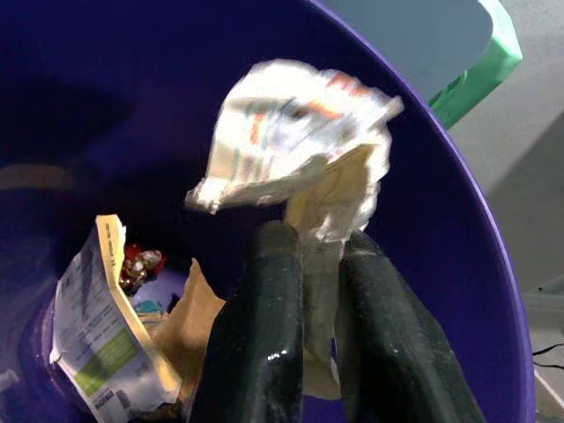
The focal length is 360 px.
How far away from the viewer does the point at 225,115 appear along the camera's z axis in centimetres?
12.3

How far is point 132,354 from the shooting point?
31.1 cm

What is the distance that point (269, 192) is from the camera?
108 millimetres

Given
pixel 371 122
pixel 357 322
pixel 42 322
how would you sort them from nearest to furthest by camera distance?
pixel 357 322
pixel 371 122
pixel 42 322

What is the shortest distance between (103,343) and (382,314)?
329 mm

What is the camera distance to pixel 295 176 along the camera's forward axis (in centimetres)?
10.4

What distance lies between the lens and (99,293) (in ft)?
1.051

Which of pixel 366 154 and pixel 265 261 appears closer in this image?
pixel 265 261

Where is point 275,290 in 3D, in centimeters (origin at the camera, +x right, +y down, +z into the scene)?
(-0.2, 1.4, 6.4)

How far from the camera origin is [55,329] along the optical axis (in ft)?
1.131

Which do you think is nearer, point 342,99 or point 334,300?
point 334,300

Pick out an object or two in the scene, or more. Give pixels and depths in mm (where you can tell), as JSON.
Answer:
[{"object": "wrapper", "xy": [291, 131], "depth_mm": 114}, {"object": "bin", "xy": [458, 229]}]

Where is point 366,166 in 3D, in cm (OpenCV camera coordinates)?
(2.2, -1.2, 9.4)

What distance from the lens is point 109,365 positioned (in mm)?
319

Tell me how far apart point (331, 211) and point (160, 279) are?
33.0 cm

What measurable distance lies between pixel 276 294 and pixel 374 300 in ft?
0.058

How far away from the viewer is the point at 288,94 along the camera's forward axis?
117mm

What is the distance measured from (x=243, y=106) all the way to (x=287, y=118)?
0.017m
